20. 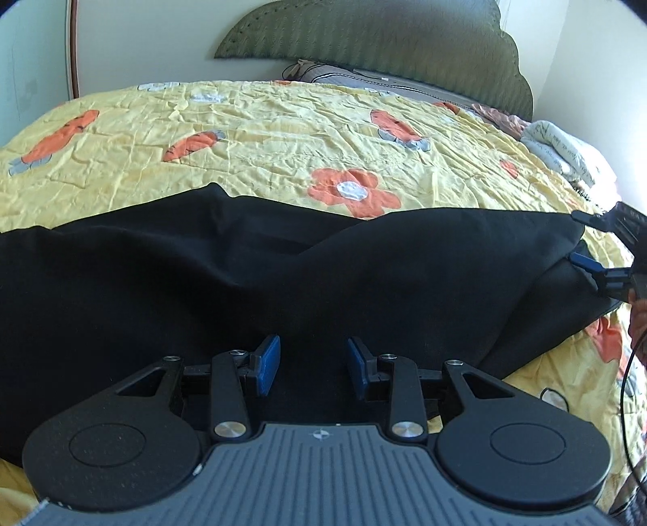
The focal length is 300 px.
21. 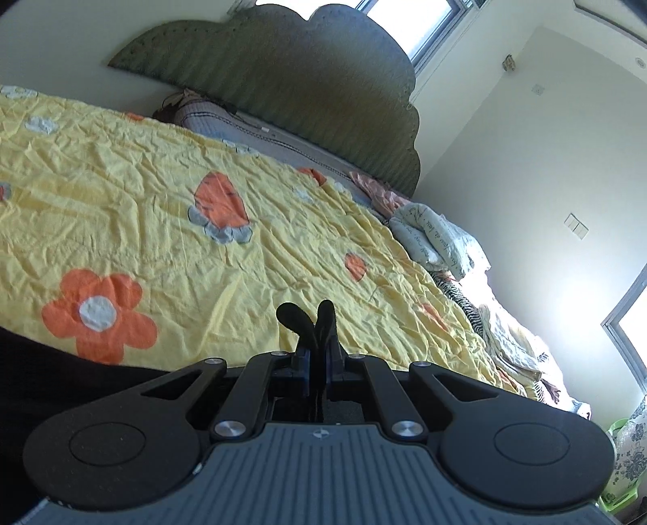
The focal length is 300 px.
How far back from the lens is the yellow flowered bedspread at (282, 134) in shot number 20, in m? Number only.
0.387
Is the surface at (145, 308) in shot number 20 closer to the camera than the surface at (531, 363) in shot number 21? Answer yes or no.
Yes.
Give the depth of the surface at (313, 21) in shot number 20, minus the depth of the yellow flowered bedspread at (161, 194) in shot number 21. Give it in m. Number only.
0.670
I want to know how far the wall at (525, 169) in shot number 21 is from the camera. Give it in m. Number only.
1.638
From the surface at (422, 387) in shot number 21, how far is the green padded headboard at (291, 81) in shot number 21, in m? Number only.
1.500
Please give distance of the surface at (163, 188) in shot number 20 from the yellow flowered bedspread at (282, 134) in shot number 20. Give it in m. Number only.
0.196
